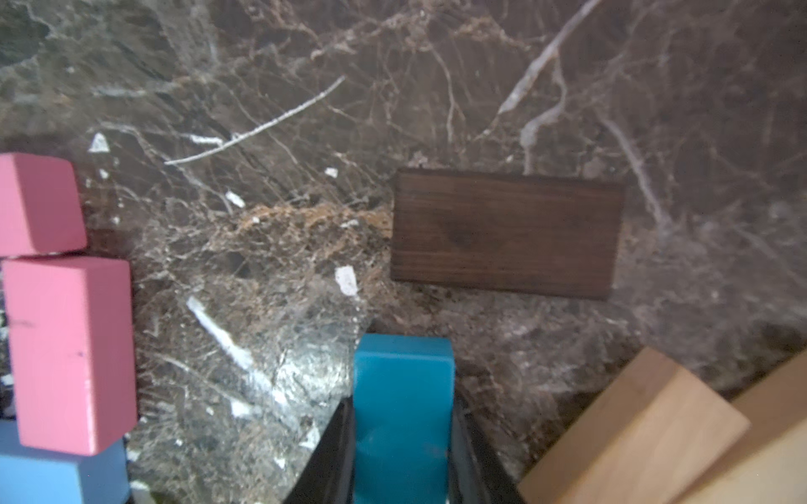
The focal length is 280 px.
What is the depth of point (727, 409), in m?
0.08
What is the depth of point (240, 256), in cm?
9.8
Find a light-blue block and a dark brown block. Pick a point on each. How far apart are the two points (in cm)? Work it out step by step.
Light-blue block: at (402, 366), depth ~ 8.0 cm
Dark brown block: at (483, 229), depth ~ 7.6 cm
Offset in the image plane ~ 4.2 cm
Depth offset = 8.0 - 7.6 = 0.4 cm
Distance = sqrt(offset in the image plane**2 + depth offset**2) = sqrt(4.2**2 + 0.4**2) = 4.2 cm
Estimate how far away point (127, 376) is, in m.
0.10
